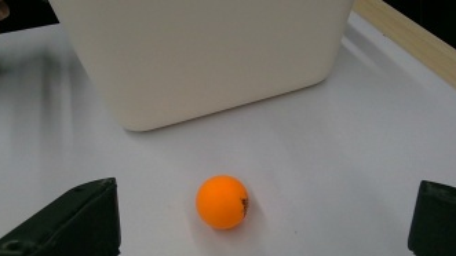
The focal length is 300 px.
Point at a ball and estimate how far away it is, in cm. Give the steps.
Position in the image: (221, 201)
Opposite edges: (222, 175), (222, 229)
Size in the image = 229 - 175 = 54 px
Real size ≈ 3.9 cm
Distance = focal length · real size / size in the image = 300 · 3.9 / 54 = 21.7 cm
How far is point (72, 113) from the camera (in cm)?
32.2
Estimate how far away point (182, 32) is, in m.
0.226
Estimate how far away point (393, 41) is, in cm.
38.8
